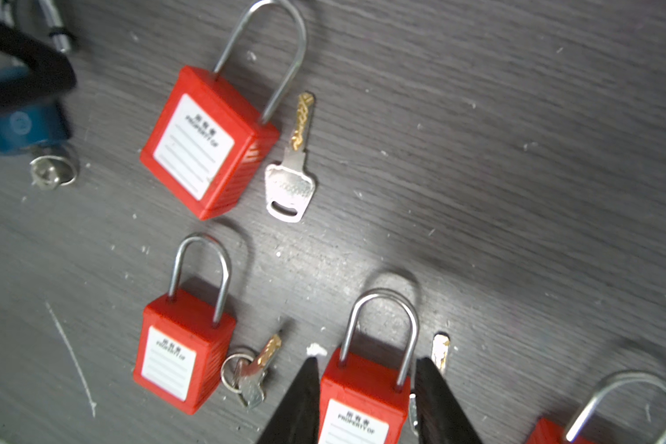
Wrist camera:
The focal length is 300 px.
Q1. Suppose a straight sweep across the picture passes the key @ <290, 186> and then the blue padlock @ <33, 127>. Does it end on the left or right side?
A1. left

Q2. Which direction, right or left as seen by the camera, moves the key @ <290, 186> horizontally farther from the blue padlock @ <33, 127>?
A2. right

